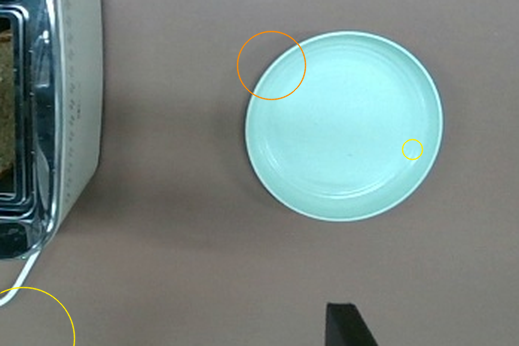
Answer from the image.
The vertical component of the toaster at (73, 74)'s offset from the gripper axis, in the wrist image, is 0.052 m up.
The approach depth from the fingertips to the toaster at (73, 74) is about 0.303 m.
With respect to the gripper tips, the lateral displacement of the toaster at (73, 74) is 0.086 m left.
